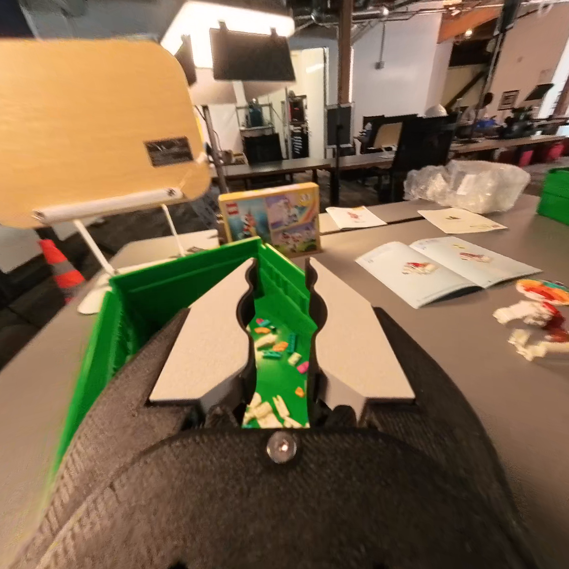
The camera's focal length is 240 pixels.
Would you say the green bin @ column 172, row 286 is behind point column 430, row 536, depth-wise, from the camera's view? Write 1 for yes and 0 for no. 1
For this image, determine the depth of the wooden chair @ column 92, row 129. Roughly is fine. Estimated at 38cm.
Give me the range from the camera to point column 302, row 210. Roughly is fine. About 48cm from the camera.
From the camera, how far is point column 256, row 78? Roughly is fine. Its depth is about 45cm.
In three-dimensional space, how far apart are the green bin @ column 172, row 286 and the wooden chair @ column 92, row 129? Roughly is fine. They're about 29cm apart.
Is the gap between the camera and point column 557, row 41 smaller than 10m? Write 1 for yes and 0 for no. 1
